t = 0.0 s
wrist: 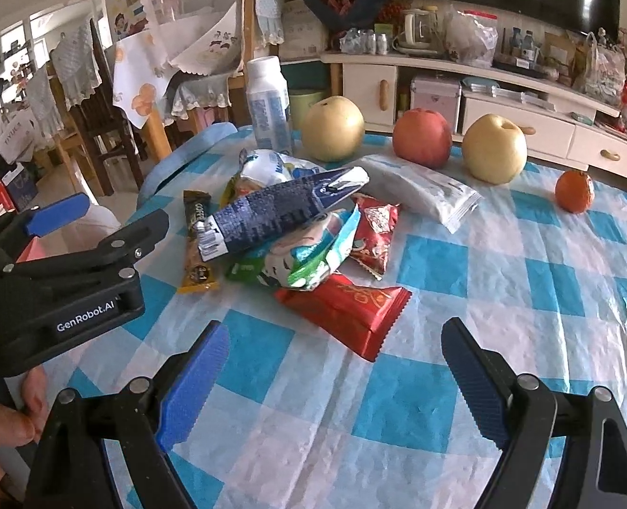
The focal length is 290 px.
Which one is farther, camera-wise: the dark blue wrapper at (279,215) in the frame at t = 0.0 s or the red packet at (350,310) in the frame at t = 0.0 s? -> The dark blue wrapper lies farther out.
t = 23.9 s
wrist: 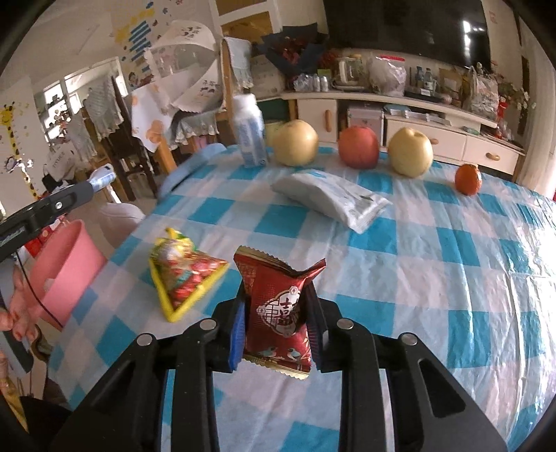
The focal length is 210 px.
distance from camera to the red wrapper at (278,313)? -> About 3.8 inches.
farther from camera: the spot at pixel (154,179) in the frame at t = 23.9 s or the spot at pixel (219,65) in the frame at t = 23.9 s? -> The spot at pixel (154,179) in the frame at t = 23.9 s, it's more distant.
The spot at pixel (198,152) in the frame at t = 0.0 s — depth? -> 16.9 inches or so.
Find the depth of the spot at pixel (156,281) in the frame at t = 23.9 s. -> 7.5 inches.
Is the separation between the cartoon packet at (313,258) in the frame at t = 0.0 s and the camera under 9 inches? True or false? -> true
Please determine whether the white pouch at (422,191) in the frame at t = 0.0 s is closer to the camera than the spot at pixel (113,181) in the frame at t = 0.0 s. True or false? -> true
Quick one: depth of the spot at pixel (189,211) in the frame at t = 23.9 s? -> I'd say 12.1 inches.
